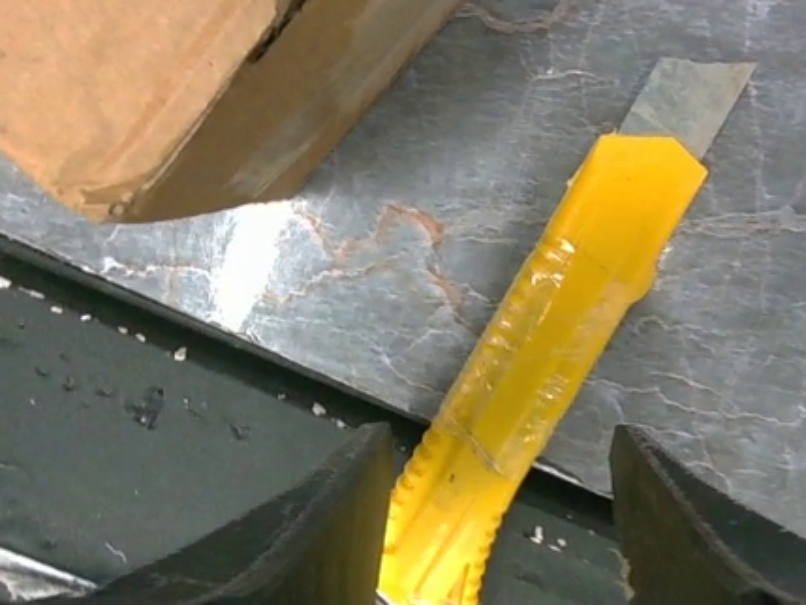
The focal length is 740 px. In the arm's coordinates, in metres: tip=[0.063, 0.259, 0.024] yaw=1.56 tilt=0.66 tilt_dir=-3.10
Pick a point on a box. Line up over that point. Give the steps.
Box: at (166, 49)
Where the gripper would land: (502, 436)
Gap right in the image ≈ -0.033 m
Gap up in the image ≈ 0.065 m
Image right, in the arm's axes = (cos(yaw), sin(yaw)) = (cos(1.56), sin(1.56)) = (0.011, 1.000)
Image up, in the arm's axes = (-sin(yaw), cos(yaw)) = (-1.000, 0.011)
Move = gap right × image right + gap up × image up = -0.033 × (0.011, 1.000) + 0.065 × (-1.000, 0.011) = (-0.065, -0.032) m
New position = tip + move = (0.063, 0.259) + (-0.065, -0.032) = (-0.002, 0.227) m
Distance to move = √((-0.065)² + (-0.032)²) = 0.072 m
Lined up before the move (within 0.02 m)? 0.072 ≥ 0.02, so no
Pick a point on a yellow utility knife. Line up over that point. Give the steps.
Yellow utility knife: at (592, 265)
Where the gripper would land: (502, 436)
Gap right in the image ≈ 0.018 m
Gap up in the image ≈ 0.035 m
Image right, in the arm's axes = (cos(yaw), sin(yaw)) = (cos(1.56), sin(1.56)) = (0.011, 1.000)
Image up, in the arm's axes = (-sin(yaw), cos(yaw)) = (-1.000, 0.011)
Move = gap right × image right + gap up × image up = 0.018 × (0.011, 1.000) + 0.035 × (-1.000, 0.011) = (-0.035, 0.018) m
New position = tip + move = (0.063, 0.259) + (-0.035, 0.018) = (0.028, 0.277) m
Distance to move = √((-0.035)² + 0.018²) = 0.039 m
Lined up before the move (within 0.02 m)? 0.039 ≥ 0.02, so no
